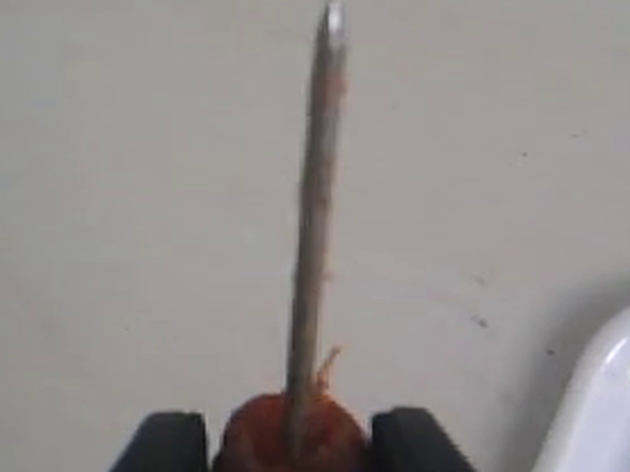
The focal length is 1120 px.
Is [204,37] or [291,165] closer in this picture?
[291,165]

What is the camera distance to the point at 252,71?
418 mm

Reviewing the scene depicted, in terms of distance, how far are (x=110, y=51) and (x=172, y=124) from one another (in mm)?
56

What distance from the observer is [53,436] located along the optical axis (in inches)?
15.37

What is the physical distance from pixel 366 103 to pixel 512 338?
103 mm

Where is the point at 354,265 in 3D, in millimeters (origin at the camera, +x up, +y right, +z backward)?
(-9, 13, -361)

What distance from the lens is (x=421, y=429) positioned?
0.111m

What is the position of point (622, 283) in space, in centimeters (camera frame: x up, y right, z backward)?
(-1.3, 8.5, -31.8)

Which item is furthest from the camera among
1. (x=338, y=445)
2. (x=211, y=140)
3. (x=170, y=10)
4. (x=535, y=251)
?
(x=170, y=10)

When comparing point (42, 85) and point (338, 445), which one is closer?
point (338, 445)

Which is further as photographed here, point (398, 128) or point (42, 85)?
point (42, 85)

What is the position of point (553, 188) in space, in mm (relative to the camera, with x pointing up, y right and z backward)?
(14, 71, -340)

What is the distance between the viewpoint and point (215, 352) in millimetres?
373

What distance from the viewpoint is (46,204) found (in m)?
0.440

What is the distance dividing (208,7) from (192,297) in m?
0.125

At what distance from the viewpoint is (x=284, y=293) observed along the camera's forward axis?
37.0 cm

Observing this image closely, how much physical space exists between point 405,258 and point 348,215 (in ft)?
0.091

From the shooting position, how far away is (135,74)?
44.8 centimetres

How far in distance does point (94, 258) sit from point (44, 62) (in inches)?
4.28

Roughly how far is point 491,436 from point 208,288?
115 mm

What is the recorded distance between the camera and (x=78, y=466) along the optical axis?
380mm

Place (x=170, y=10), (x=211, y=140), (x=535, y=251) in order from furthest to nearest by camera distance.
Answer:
(x=170, y=10), (x=211, y=140), (x=535, y=251)

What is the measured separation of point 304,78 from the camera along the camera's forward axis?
0.404 m
